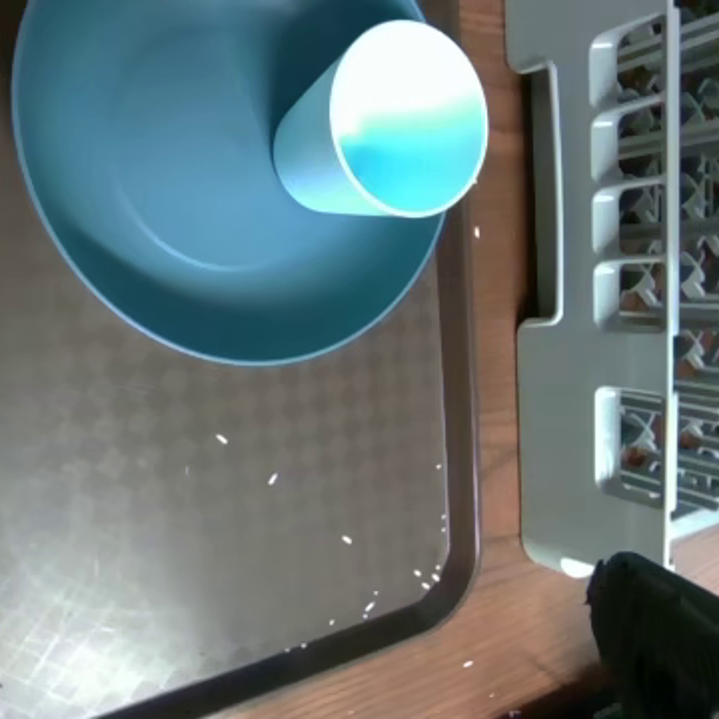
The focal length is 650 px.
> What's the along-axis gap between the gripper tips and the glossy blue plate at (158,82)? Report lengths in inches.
Around 10.1 in forward.
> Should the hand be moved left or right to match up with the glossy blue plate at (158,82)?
Left, as far as I can tell.
